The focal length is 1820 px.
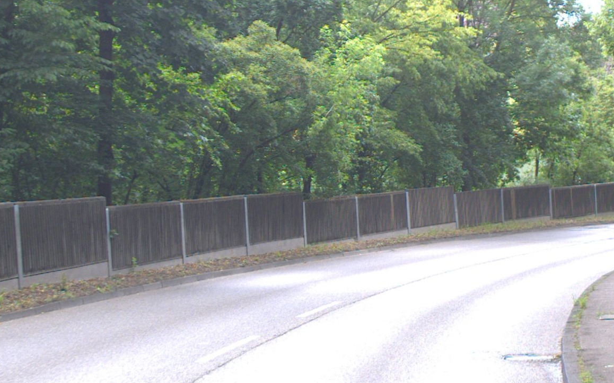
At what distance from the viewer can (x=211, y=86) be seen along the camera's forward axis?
114 feet

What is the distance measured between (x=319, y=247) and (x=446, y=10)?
978 centimetres

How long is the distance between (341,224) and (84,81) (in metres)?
14.0

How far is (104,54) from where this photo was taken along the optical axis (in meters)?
33.4

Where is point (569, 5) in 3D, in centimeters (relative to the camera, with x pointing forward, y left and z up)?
(5502, -792, 559)

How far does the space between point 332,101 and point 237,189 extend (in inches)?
125

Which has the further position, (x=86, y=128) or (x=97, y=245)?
(x=86, y=128)

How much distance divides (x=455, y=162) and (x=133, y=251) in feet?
79.2

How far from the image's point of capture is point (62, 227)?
2495 cm

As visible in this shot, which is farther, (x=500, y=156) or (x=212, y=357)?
(x=500, y=156)

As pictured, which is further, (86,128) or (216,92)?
(216,92)

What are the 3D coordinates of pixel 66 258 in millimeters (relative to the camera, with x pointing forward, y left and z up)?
(25065, 3333, -918)

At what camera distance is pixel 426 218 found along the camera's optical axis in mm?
47114

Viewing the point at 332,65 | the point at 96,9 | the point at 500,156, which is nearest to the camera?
the point at 96,9

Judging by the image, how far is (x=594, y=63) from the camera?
5740 centimetres

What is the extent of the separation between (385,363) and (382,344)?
202cm

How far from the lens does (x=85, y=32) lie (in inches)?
1077

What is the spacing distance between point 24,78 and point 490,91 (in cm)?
2528

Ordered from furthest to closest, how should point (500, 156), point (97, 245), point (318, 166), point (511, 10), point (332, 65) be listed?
point (500, 156), point (511, 10), point (318, 166), point (332, 65), point (97, 245)

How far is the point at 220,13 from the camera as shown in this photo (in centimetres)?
3133

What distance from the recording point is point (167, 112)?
35056 mm

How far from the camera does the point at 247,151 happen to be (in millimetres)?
36794

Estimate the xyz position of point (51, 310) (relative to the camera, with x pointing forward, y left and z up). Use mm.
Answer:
(22582, 3187, -1479)
